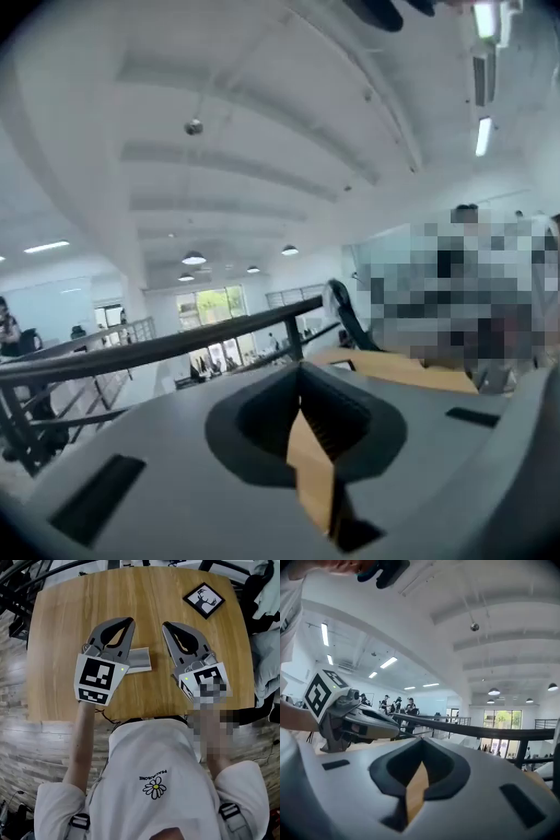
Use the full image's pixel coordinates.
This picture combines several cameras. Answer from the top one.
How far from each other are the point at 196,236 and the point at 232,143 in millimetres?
3045

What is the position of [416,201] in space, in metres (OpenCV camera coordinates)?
(3.278, -1.920, 2.984)

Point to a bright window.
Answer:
(214, 307)

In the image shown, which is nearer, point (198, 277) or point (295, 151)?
point (295, 151)

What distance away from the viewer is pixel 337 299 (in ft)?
2.859

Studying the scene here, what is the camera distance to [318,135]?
224.5cm

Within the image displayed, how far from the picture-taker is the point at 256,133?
2.128 metres

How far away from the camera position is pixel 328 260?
18.027ft

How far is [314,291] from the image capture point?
5.713 metres

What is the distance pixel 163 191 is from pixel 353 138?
12.961 feet

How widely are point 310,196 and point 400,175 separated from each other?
2443mm

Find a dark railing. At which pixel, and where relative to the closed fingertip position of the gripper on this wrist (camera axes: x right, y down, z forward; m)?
[165, 349], offset (-0.448, 0.204, 0.422)

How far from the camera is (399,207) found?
3.373m

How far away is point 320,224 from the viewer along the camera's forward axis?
5.315 metres

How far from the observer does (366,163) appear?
3.037 metres

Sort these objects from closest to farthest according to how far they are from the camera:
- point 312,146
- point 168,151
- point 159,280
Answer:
point 168,151, point 312,146, point 159,280

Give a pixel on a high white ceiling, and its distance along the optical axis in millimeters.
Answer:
(275, 143), 2425 millimeters

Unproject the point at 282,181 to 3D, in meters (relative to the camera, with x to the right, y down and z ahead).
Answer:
(0.033, -2.269, 3.441)

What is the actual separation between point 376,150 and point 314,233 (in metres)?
3.255

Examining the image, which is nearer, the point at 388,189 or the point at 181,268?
the point at 388,189
